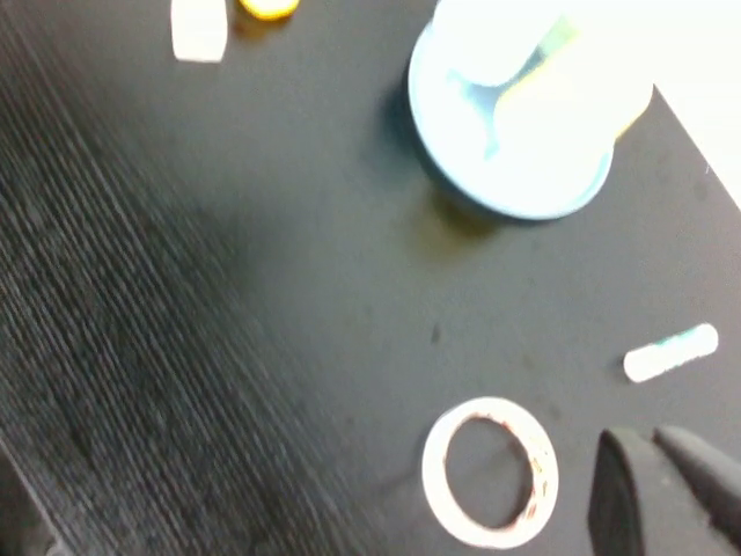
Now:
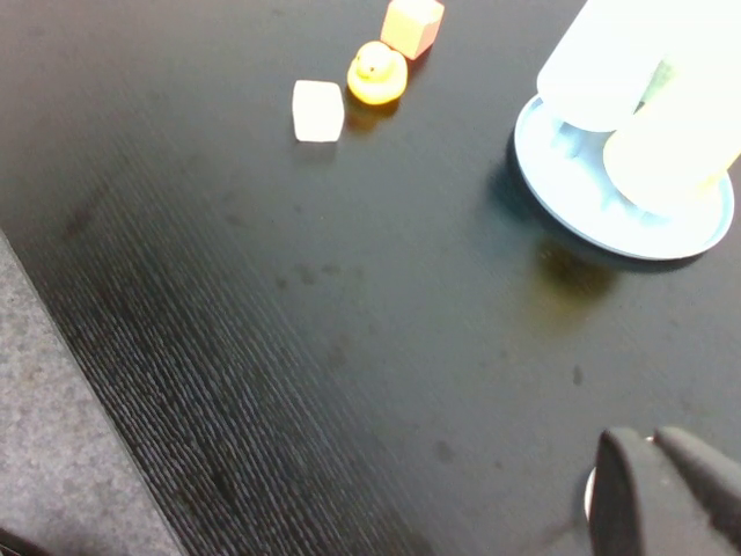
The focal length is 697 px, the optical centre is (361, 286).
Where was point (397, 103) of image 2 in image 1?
[289, 17]
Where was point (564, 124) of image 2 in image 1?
[462, 63]
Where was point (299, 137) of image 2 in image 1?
[177, 54]
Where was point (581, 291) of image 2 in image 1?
[453, 247]
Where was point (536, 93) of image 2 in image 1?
[441, 17]
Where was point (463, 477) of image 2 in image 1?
[317, 432]
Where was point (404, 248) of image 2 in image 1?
[283, 193]
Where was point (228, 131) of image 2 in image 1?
[96, 39]
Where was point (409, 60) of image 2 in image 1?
out of view
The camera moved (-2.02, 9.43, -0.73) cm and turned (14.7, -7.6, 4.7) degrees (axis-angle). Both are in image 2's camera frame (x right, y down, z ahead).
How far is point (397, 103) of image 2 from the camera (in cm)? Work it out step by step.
In image 1: (289, 17)
Lens distortion: small
Corrected for the turn = (289, 17) rotated by (-14.7, 7.6, -4.7) degrees = (370, 211)
Disparity in y = 211 − 103 = 108 px
Pixels from centre = 211 − 286 = -75 px
Depth = (focal length × move down − pixels from centre × move ahead) ÷ disparity = (697 × 9.43 − (-75) × (-0.73)) ÷ 108 = (6572.71 − 54.75) ÷ 108 = 6517.96 ÷ 108 = 60.4 cm
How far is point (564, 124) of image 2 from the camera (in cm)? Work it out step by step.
In image 1: (462, 63)
Lens distortion: small
Corrected for the turn = (462, 63) rotated by (-14.7, 7.6, -4.7) degrees = (541, 235)
Disparity in y = 235 − 124 = 111 px
Pixels from centre = 235 − 286 = -51 px
Depth = (focal length × move down − pixels from centre × move ahead) ÷ disparity = (697 × 9.43 − (-51) × (-0.73)) ÷ 111 = (6572.71 − 37.23) ÷ 111 = 6535.48 ÷ 111 = 58.9 cm
